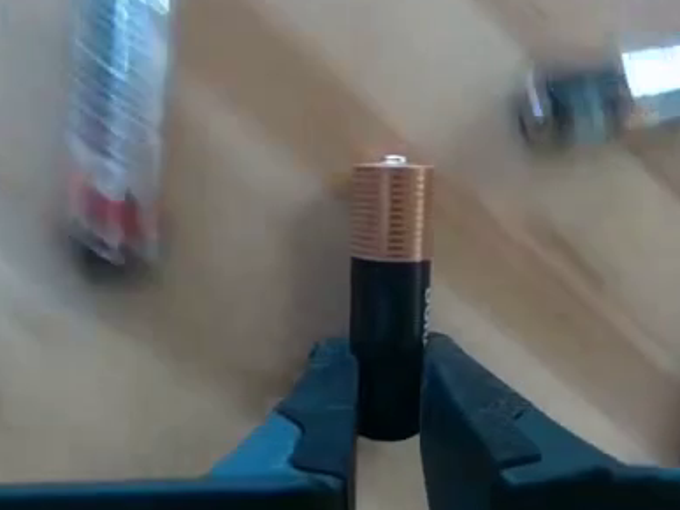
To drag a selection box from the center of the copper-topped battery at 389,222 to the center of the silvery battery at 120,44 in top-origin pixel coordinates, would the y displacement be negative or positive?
Negative
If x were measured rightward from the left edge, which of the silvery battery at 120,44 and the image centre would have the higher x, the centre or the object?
The centre
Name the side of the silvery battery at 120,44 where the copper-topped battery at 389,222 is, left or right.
Right
